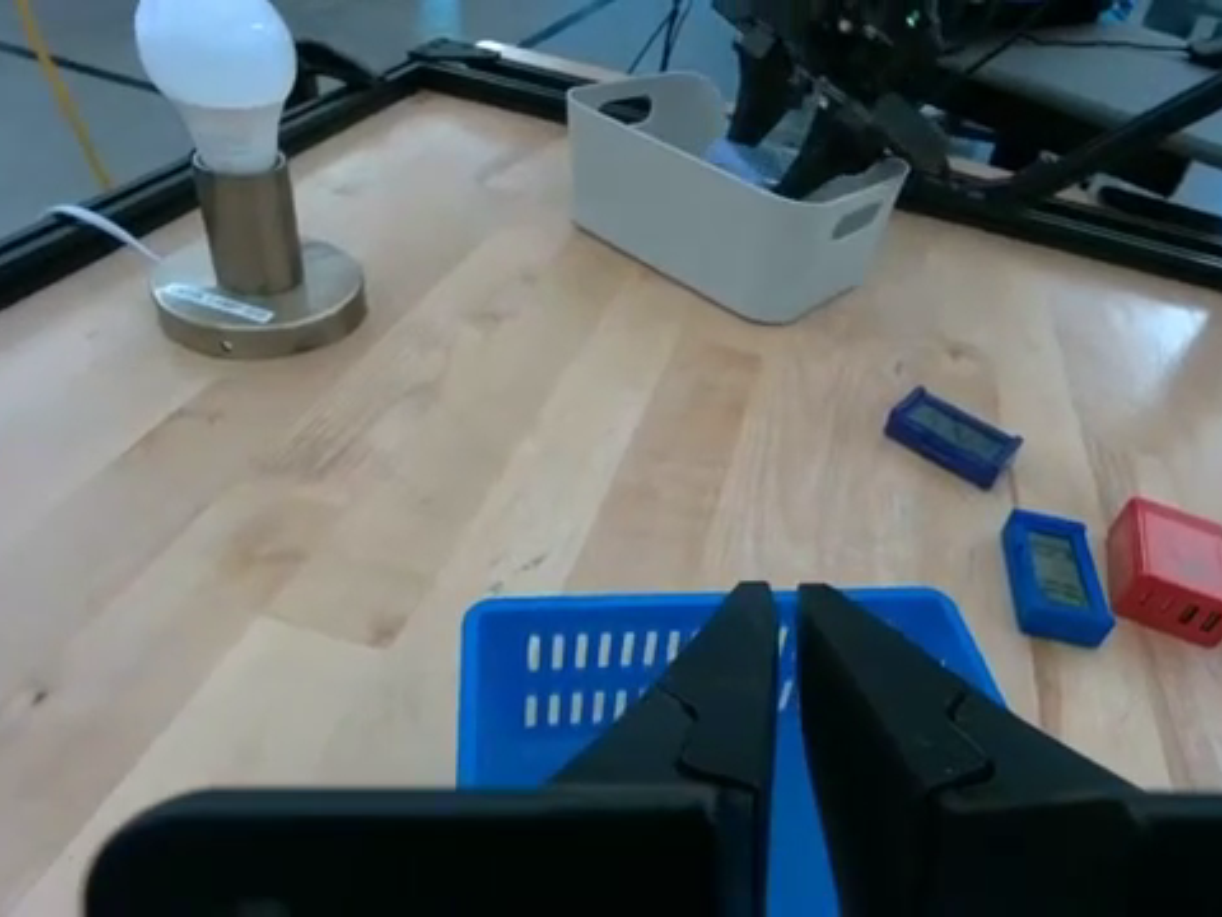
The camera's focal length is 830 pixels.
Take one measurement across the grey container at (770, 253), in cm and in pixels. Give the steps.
Real size ≈ 21.0 cm
Edge pixels: (571, 133), (871, 259)
Size in the image = √((871 − 571)² + (259 − 133)²) = 325 px
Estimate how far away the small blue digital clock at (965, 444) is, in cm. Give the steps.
Real size ≈ 6.2 cm
Edge pixels: (896, 406), (1004, 465)
Size in the image = √((1004 − 896)² + (465 − 406)²) = 123 px
Distance = focal length × real size / size in the image = 830 × 6.2 / 123 = 41.8 cm
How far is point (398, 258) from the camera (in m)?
0.490
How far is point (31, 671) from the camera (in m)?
0.255
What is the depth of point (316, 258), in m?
0.437
